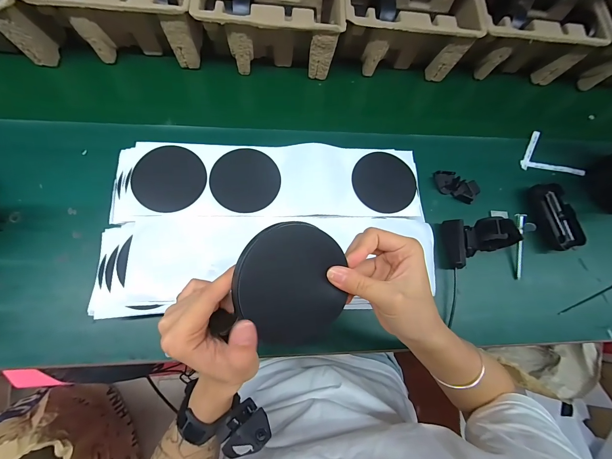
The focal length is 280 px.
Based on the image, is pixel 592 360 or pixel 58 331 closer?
pixel 58 331

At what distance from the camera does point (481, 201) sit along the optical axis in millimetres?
464

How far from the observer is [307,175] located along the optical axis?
0.407 m

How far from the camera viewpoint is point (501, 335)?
15.67 inches

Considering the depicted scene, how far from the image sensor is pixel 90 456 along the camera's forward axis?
509mm

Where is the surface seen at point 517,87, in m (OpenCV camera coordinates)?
(0.452, -0.302, 0.604)

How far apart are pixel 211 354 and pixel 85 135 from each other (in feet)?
1.384

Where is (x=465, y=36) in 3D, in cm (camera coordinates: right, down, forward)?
(25.4, -30.7, 45.0)

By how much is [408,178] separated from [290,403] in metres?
0.368

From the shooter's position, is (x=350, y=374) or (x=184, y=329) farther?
(x=350, y=374)

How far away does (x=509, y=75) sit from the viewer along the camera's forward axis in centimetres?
58.0

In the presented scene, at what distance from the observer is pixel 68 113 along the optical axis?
0.535 metres

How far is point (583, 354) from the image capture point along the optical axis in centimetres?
68.5

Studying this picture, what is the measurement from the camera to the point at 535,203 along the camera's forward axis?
0.455m

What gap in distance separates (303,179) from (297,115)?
244mm

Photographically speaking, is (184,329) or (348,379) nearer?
(184,329)

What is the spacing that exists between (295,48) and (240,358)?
19.93 inches

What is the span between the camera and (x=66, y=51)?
1.600 feet

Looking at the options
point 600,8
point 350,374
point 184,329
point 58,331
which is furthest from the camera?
point 600,8

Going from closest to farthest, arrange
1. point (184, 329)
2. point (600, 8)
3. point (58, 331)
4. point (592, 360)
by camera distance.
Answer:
1. point (184, 329)
2. point (58, 331)
3. point (600, 8)
4. point (592, 360)

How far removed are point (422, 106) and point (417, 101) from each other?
0.057 feet

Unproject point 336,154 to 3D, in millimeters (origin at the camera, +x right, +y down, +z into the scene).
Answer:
(44, -109, 411)

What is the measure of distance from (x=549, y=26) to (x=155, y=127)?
2.186 feet
